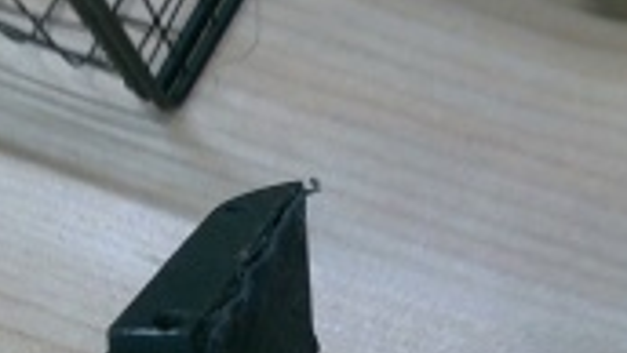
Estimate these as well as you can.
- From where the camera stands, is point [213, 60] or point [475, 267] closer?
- Point [475, 267]
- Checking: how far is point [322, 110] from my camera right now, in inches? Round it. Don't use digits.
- Seven inches
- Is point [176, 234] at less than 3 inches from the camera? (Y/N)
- N
